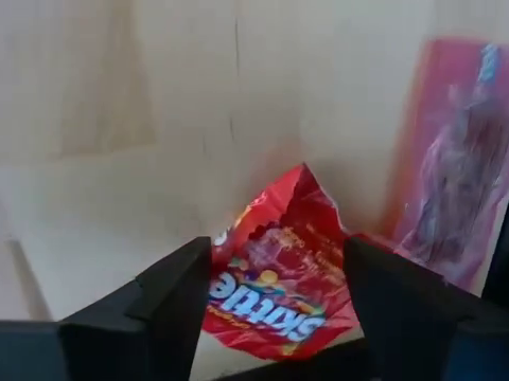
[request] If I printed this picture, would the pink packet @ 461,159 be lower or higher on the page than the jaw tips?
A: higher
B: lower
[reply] A
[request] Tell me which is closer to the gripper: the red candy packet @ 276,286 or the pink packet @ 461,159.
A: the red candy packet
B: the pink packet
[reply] A
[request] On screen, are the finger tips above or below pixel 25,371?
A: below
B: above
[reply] B
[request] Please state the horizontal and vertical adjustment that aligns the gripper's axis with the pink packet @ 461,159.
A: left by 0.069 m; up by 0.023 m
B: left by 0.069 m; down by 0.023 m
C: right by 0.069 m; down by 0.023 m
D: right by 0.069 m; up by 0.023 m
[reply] D
